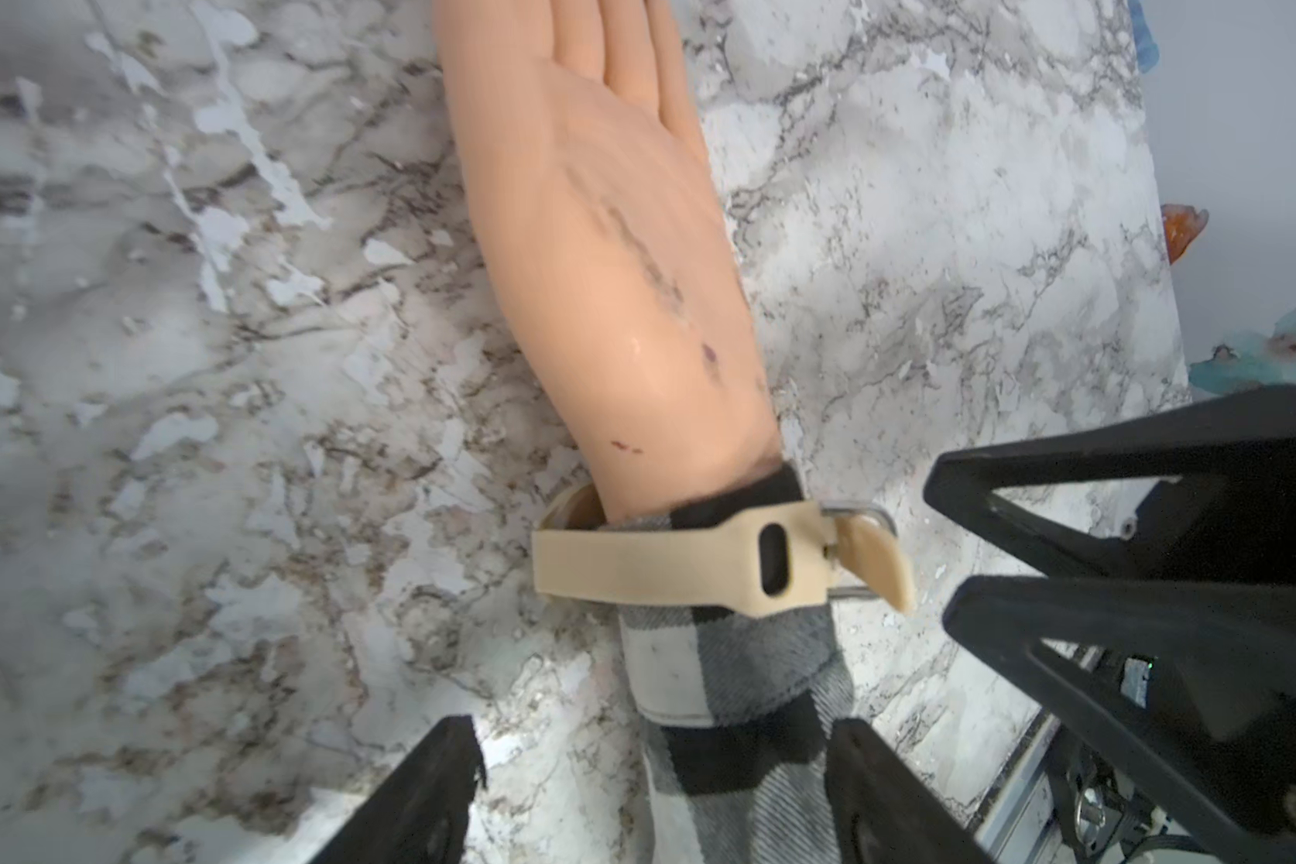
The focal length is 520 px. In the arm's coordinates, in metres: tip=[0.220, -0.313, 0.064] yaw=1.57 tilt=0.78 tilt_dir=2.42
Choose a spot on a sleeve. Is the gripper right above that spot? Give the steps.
Sleeve: pixel (742, 669)
Where the gripper would land: (543, 662)
Error right in the image ≈ 0.023 m
Error up in the image ≈ 0.008 m
Image right, in the arm's axes = (cos(yaw), sin(yaw)) = (cos(1.57), sin(1.57)) = (0.001, 1.000)
Image up, in the arm's axes = (-sin(yaw), cos(yaw)) = (-1.000, 0.001)
Move = error right * image right + error up * image up = 0.023 * (0.001, 1.000) + 0.008 * (-1.000, 0.001) = (-0.008, 0.023) m
Goal = tip + move = (0.220, -0.313) + (-0.008, 0.023) = (0.212, -0.290) m
Length of the move = sqrt((-0.008)^2 + 0.023^2) = 0.024 m
Lined up (within 0.02 m)? 0.024 >= 0.02, so no
